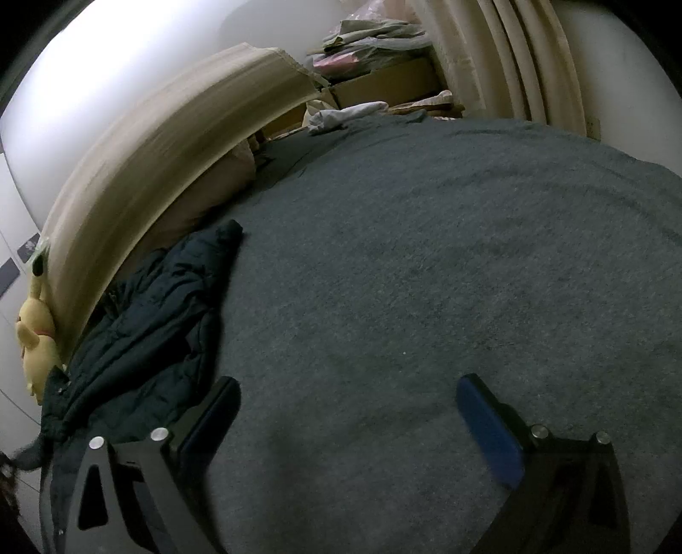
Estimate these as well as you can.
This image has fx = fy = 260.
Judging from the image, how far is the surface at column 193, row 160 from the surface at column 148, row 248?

238 millimetres

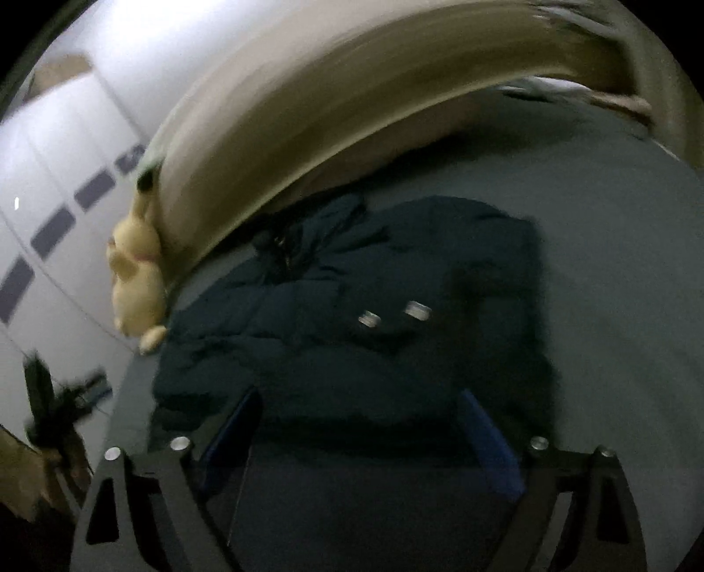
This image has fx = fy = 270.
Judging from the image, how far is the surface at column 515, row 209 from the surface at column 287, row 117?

366 millimetres

